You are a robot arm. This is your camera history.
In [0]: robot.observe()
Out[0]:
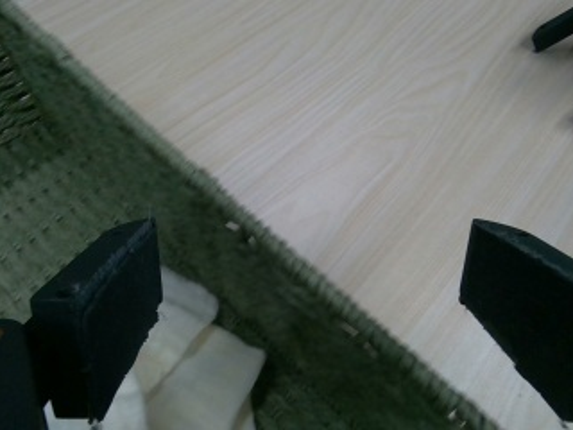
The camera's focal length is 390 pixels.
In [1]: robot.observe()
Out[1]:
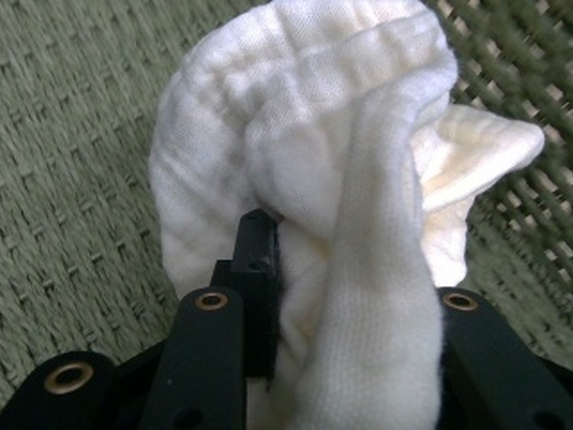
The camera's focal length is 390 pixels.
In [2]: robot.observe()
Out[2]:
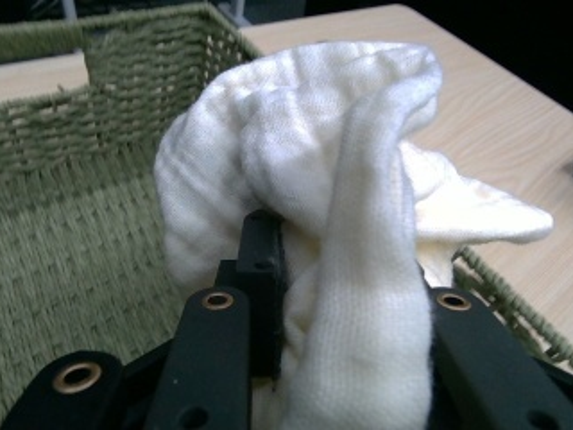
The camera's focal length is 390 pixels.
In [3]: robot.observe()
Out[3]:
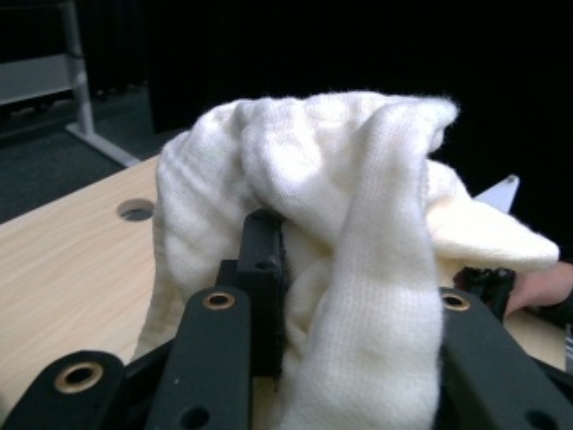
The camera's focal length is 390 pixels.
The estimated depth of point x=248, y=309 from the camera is 0.073m.
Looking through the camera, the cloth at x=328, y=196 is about 0.090m away.
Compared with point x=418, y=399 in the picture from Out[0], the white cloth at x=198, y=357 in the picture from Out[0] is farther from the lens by 0.089m.
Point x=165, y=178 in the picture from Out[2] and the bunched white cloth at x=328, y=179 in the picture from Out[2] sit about 0.061m from each other.
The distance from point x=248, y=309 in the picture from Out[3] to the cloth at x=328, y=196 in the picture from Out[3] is 0.033m.
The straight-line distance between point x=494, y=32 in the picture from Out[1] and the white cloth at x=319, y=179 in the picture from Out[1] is 0.096m.
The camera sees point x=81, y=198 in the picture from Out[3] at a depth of 0.502m.
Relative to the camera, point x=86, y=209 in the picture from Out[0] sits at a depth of 0.255m.
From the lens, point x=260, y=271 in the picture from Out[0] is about 0.147m away.
